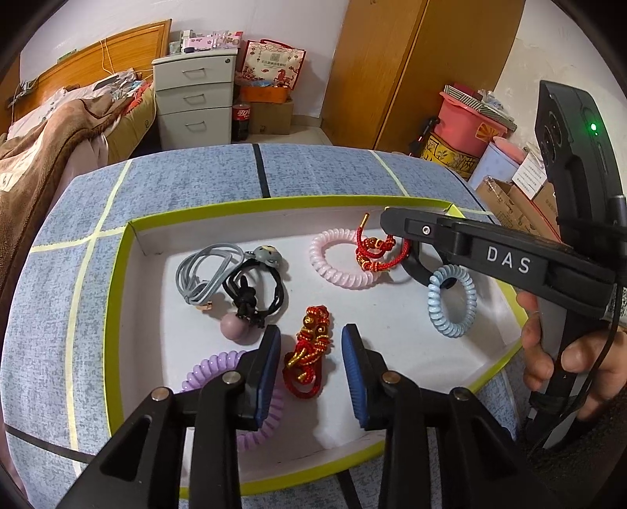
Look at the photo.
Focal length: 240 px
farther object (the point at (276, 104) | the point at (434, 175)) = The point at (276, 104).
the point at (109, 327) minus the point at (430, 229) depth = -3.9 cm.
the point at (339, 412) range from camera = 11.1 cm.
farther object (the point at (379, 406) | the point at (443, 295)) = The point at (443, 295).
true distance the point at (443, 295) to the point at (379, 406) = 13.6 cm.
